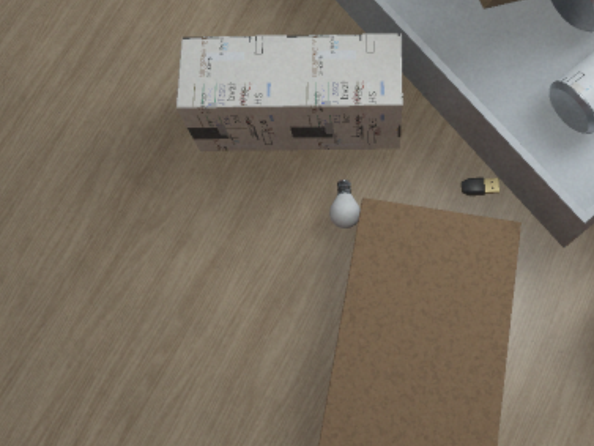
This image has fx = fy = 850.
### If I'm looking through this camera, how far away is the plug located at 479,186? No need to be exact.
70 cm.

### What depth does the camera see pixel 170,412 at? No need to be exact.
68 cm.

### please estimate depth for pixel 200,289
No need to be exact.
71 cm.

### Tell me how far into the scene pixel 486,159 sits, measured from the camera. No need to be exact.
71 cm.

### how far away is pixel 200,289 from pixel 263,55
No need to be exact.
20 cm.

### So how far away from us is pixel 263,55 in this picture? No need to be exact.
66 cm.

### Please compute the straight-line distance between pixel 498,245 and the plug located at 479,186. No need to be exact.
7 cm.

